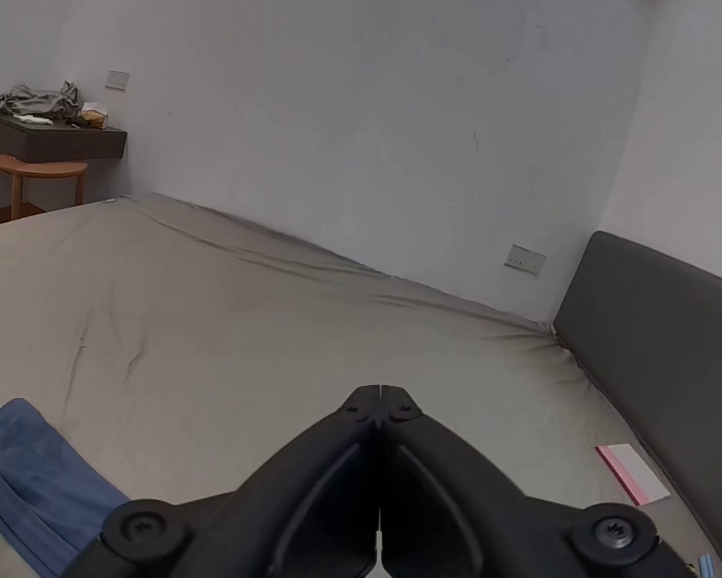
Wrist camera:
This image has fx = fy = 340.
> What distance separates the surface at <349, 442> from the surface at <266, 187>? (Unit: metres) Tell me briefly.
approx 1.43 m
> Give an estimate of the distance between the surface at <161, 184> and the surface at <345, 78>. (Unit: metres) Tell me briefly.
Estimated: 0.99 m.
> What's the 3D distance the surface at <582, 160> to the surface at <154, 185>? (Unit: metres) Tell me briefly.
Somewhere around 1.98 m.
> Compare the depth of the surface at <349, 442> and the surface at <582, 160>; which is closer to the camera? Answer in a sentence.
Pretty sure it's the surface at <349, 442>.
